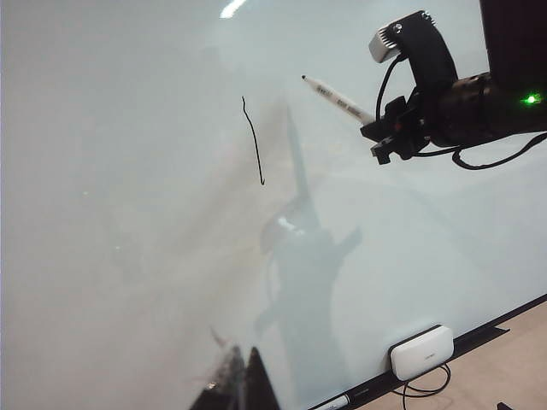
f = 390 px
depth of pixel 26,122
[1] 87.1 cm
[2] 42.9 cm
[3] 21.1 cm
[2]
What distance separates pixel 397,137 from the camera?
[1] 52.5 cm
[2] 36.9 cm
[2]
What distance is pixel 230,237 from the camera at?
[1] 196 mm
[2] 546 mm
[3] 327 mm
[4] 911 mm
[2]
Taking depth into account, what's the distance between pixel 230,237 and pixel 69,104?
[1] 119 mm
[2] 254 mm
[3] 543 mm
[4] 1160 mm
[2]
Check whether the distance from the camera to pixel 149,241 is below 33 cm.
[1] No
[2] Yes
[1]
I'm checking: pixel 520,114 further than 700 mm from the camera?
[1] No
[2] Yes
[1]
